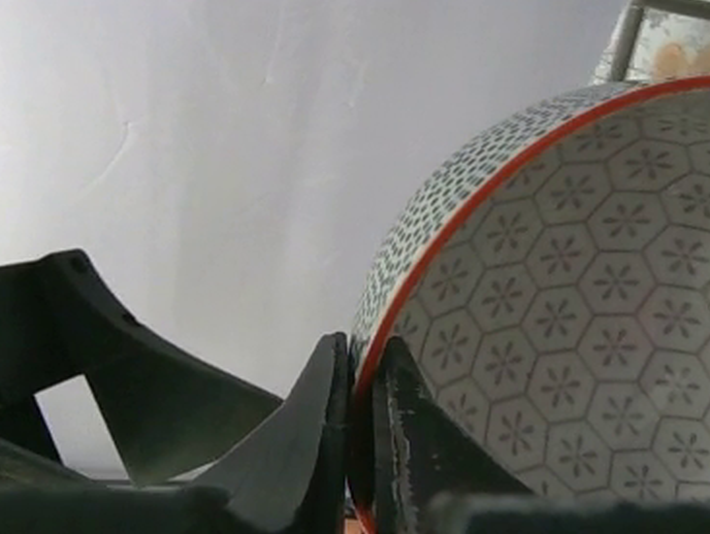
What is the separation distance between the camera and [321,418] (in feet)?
0.304

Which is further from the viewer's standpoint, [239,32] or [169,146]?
[169,146]

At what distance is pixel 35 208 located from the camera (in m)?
0.610

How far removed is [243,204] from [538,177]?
491 mm

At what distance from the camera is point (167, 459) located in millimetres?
292

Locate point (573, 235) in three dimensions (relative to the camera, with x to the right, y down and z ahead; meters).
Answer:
(0.048, -0.007, 0.167)

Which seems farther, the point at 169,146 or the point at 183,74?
the point at 169,146

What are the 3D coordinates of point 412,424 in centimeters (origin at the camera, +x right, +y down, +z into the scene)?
(0.7, 1.8, 9.0)

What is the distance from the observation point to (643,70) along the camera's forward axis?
456 millimetres

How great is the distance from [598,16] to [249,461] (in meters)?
0.531

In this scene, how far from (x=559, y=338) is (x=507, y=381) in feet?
0.053

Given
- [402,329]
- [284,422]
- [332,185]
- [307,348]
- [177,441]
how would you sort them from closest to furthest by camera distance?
[284,422] < [402,329] < [177,441] < [332,185] < [307,348]

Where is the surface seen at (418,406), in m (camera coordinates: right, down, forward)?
(0.008, 0.018, 0.097)

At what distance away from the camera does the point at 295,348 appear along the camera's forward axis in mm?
760

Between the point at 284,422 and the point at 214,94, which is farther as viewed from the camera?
the point at 214,94

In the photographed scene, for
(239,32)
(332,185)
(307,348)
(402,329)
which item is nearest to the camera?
(402,329)

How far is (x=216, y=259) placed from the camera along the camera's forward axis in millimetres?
667

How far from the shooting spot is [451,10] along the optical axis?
0.526 meters

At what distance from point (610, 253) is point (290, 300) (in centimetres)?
55.6

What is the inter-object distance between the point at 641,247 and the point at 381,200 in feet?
1.559

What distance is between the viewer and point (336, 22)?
20.70 inches

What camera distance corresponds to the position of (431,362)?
15.9 cm

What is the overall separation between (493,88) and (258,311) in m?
0.302
